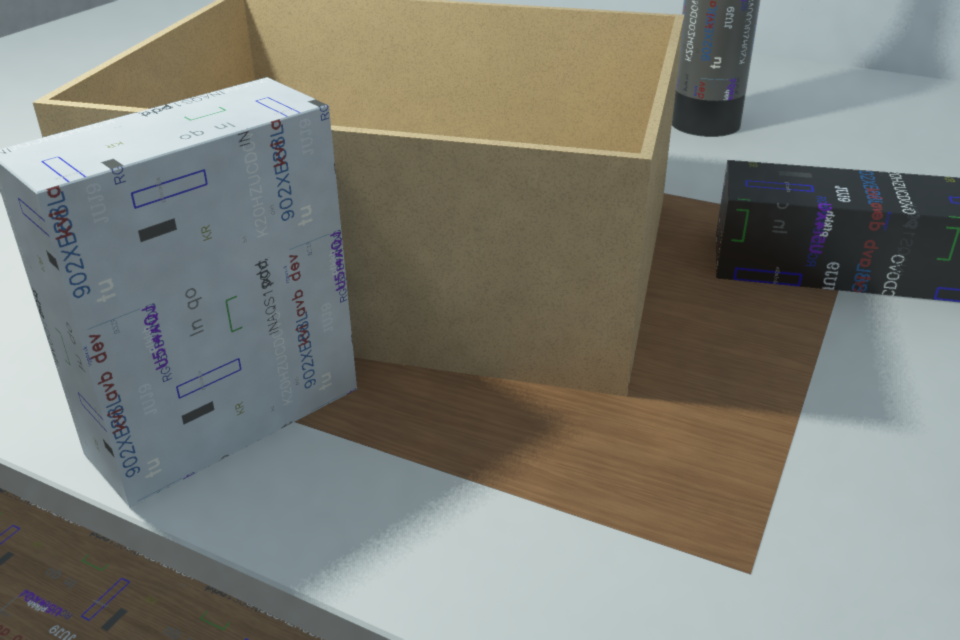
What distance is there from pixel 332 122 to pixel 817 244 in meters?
0.458

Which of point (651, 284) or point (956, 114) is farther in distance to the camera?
point (956, 114)

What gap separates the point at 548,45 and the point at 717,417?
37.3 cm

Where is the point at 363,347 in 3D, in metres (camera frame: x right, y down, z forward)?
(-0.081, 0.019, 0.652)

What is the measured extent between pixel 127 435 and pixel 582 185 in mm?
293

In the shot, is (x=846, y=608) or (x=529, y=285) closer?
(x=846, y=608)

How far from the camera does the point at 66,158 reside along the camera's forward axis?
1.500 feet

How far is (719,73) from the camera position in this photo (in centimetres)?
95.1

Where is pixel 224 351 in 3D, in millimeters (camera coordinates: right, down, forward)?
(-147, 18, 537)

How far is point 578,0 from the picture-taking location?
1302 millimetres

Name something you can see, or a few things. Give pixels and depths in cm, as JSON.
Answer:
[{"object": "box", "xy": [187, 276], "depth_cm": 49.9}]

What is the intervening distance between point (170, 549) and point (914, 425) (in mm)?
461

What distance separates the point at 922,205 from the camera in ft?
2.283

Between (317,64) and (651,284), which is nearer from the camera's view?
(651,284)

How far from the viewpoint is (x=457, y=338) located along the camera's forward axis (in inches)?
24.70

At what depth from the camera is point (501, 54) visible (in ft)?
2.681

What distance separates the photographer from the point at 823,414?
0.604 meters

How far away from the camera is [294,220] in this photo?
533mm
